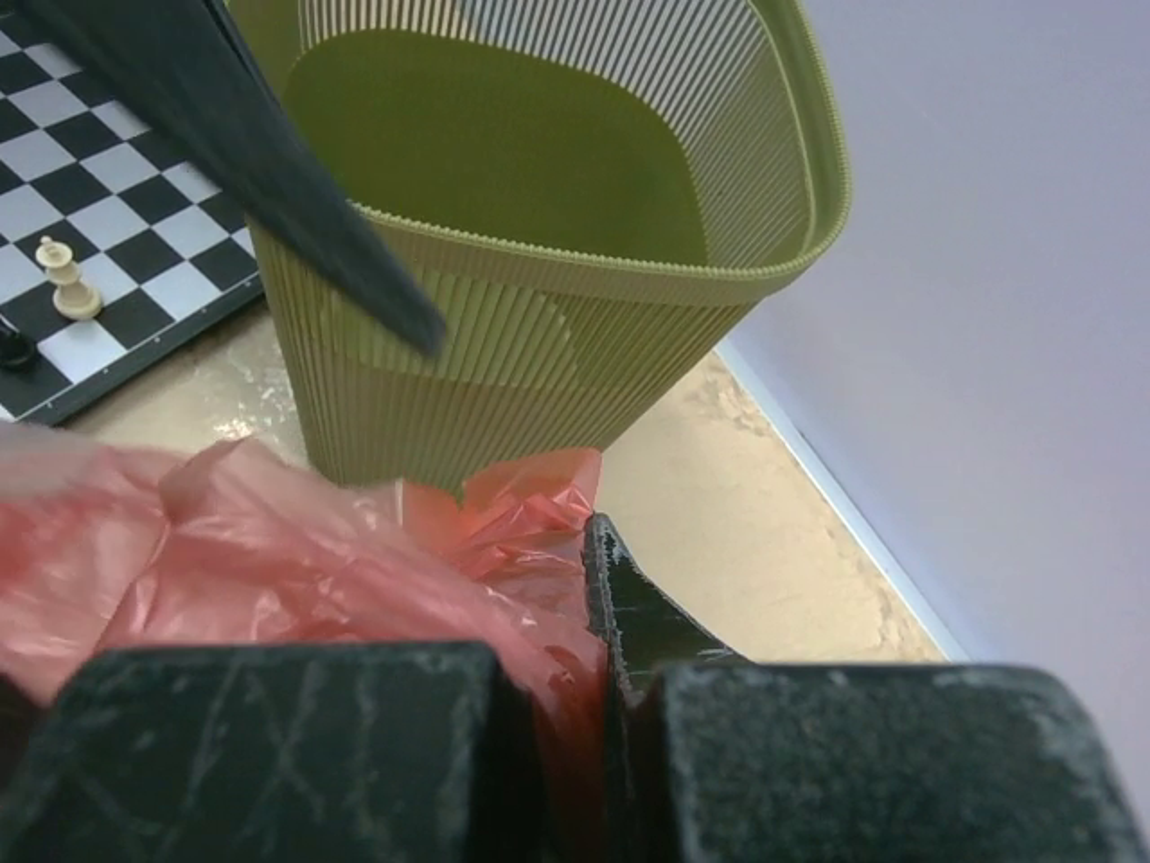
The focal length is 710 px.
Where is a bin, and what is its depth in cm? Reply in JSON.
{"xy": [597, 175], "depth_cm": 46.9}
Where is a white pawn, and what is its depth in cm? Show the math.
Pixel: (78, 301)
Opposite edges: (40, 241), (89, 319)
Size in pixels = √((89 - 40)² + (319 - 241)²) = 92 px
Real size ≈ 5.3 cm
Depth = focal length × real size / size in pixels = 710 × 5.3 / 92 = 40.9 cm
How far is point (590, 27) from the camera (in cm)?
40.2
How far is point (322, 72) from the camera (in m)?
0.371
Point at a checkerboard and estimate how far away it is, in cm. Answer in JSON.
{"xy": [94, 180], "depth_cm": 48.7}
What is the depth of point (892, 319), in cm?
52.6
